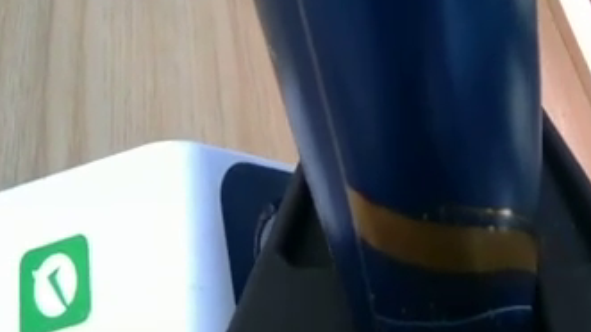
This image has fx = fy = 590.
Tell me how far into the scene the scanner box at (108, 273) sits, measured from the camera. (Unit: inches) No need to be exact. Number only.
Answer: 5
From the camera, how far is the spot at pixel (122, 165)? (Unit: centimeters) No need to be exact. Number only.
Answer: 12
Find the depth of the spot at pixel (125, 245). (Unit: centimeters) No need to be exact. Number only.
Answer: 12
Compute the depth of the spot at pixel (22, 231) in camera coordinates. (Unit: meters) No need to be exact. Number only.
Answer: 0.13
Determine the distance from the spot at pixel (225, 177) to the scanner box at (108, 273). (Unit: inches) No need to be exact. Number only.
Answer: 1
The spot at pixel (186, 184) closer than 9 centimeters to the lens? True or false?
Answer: false
